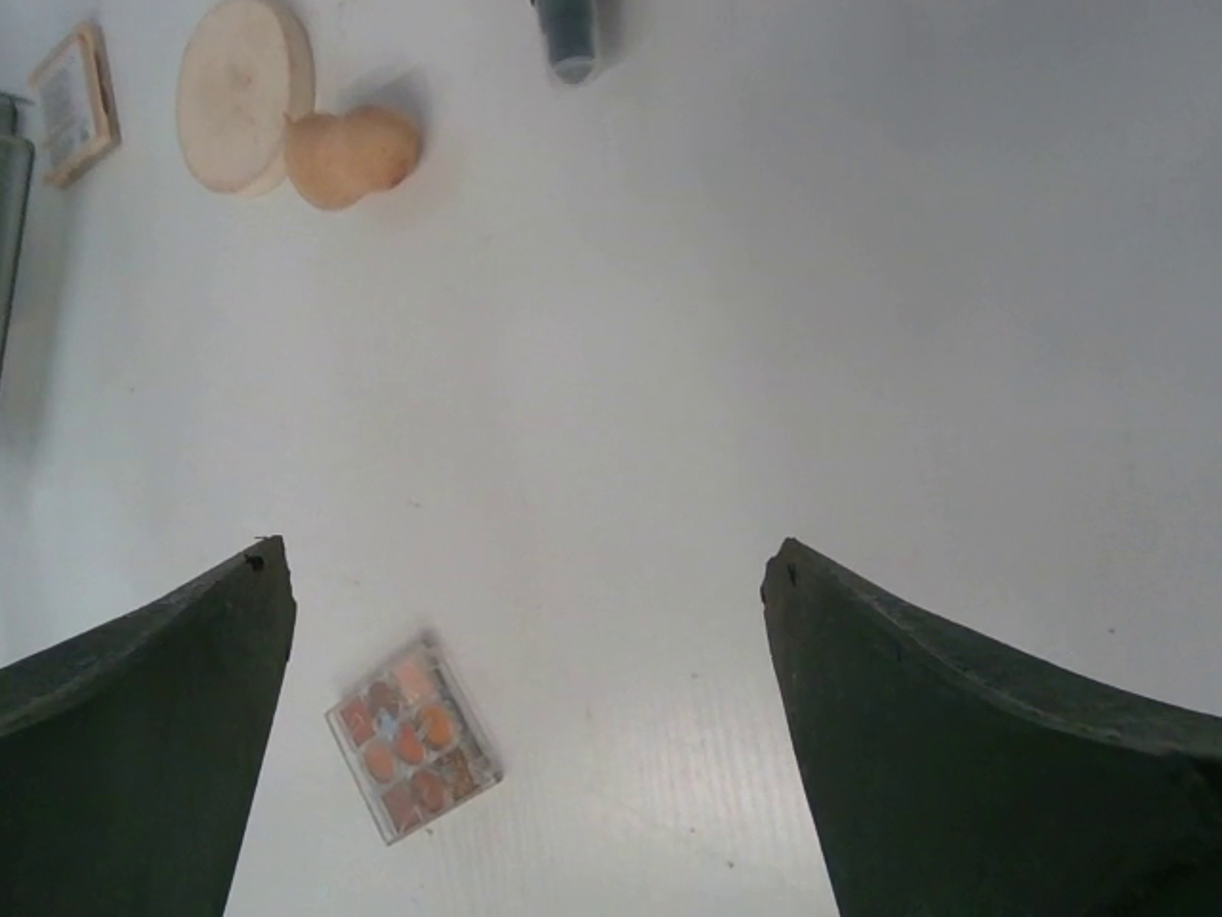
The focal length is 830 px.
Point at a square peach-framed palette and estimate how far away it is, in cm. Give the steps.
Position in the image: (403, 725)
Opposite edges: (376, 671), (447, 813)
Size in the image = √((447 - 376)² + (813 - 671)²) = 159 px
True size ≈ 6.6 cm
Distance = focal length · true size / size in the image = 830 · 6.6 / 159 = 34.5 cm
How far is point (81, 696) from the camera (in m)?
0.080
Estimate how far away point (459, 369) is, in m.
0.330
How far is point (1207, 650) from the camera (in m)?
0.201
